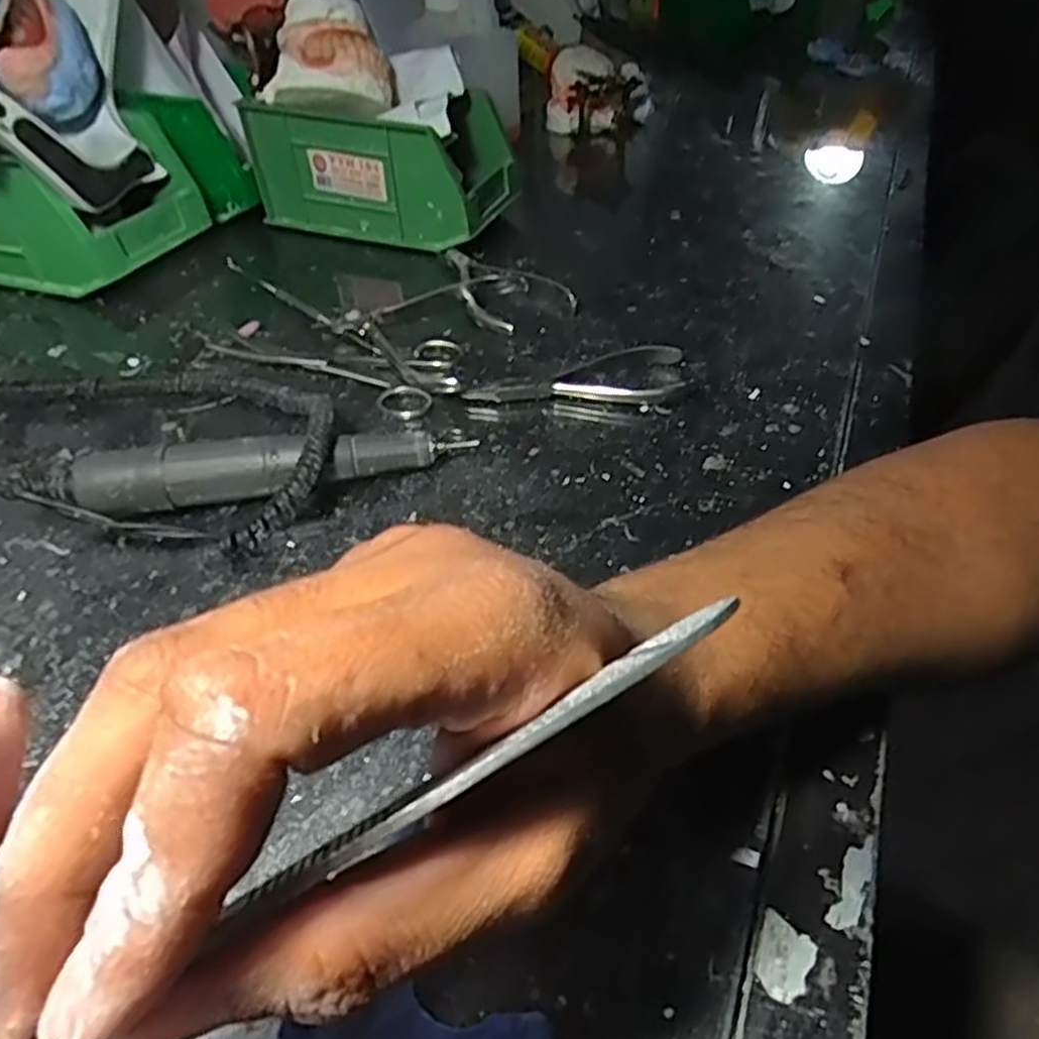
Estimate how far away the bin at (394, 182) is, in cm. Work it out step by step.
Opposite edges: (255, 179), (517, 170)
Real size ≈ 19.7 cm
Size in pixels = √((517 - 255)² + (179 - 170)²) = 262 px
Focal length ≈ 740 px
Depth = focal length · real size / size in pixels = 740 · 19.7 / 262 = 55.6 cm
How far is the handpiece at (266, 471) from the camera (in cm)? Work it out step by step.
Opposite edges: (64, 486), (476, 445)
Real size ≈ 18.6 cm
Size in pixels = √((476 - 64)² + (486 - 445)²) = 414 px
Depth = focal length · real size / size in pixels = 740 · 18.6 / 414 = 33.2 cm
